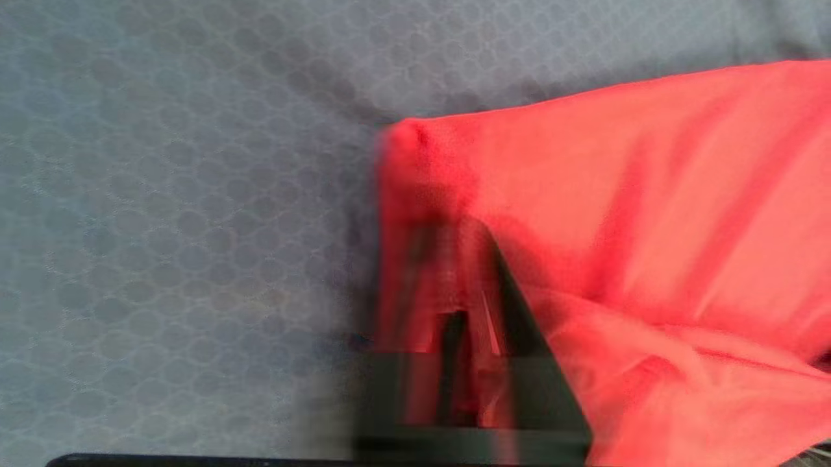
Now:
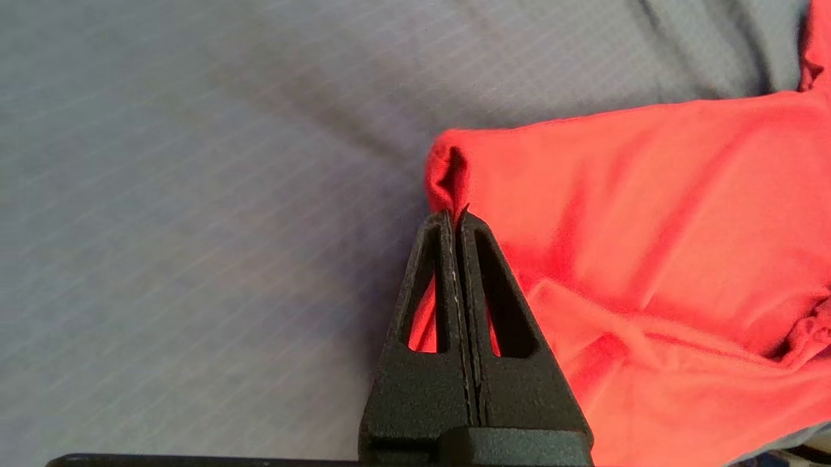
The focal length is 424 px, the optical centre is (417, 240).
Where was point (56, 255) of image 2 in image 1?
out of view
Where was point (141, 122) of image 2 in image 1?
[18, 83]
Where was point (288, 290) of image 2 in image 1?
[256, 316]
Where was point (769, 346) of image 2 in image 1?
[823, 353]
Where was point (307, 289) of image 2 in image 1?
[282, 313]
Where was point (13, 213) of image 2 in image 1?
out of view
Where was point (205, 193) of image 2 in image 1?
[130, 189]
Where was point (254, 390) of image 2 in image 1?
[212, 443]
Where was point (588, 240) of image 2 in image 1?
[641, 241]
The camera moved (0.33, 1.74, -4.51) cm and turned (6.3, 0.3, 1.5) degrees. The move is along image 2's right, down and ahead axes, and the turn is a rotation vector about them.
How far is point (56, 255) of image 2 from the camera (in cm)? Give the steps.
In image 1: out of view, so can't triangulate
Estimated depth ≈ 13.3 cm
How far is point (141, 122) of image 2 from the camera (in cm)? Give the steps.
In image 1: (18, 83)
Lens distortion: small
Without the rotation = (18, 83) rotated by (-6.3, -0.3, -1.5) degrees = (24, 144)
Parallax in x = 24 − 141 = -117 px
Pixels from centre = 24 − 417 = -393 px
Depth = (focal length × move right − pixels from centre × move ahead) ÷ parallax = (424 × 0.33 − (-393) × (-4.51)) ÷ (-117) = (139.92 − 1772.43) ÷ (-117) = -1632.51 ÷ (-117) = 14.0 cm
